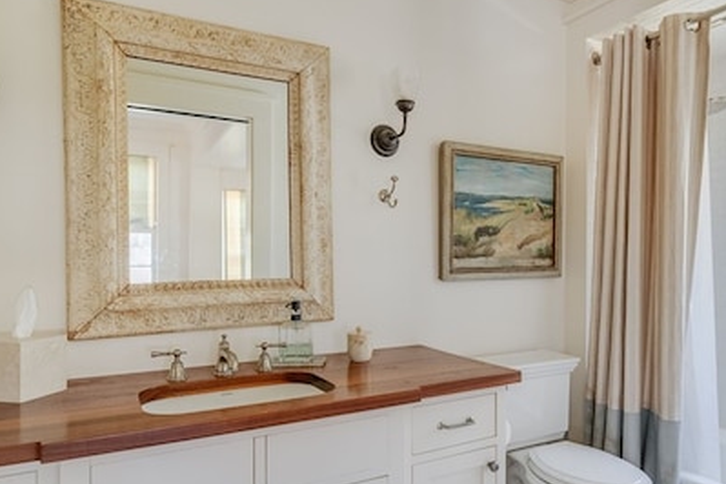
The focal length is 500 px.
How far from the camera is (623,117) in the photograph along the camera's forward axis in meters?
2.19

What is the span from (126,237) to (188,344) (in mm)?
401

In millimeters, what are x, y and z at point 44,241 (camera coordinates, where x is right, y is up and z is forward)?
(-941, -5, 1656)

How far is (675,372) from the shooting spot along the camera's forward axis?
194cm

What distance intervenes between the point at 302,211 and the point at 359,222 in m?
0.24

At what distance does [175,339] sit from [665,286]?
1.93 meters

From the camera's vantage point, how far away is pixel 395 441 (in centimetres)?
143

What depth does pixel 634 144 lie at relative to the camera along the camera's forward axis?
6.98ft

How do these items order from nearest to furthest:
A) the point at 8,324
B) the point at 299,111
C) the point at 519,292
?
the point at 8,324, the point at 299,111, the point at 519,292

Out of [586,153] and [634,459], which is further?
[586,153]

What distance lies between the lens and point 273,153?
6.29 ft

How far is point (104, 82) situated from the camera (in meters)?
1.71

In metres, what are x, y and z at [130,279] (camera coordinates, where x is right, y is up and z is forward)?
(-0.73, -0.13, 1.72)

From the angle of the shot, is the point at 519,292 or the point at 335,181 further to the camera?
the point at 519,292

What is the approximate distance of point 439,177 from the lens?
2.22 meters

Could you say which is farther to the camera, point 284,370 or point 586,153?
point 586,153

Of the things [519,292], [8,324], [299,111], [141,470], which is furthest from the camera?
[519,292]

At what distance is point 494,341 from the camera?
2.34 m

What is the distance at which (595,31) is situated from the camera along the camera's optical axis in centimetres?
242

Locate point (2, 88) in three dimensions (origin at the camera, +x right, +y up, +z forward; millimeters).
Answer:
(-1029, 439, 1645)

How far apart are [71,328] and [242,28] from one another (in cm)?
116

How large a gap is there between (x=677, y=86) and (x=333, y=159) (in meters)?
1.47

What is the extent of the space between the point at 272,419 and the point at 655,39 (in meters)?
2.21
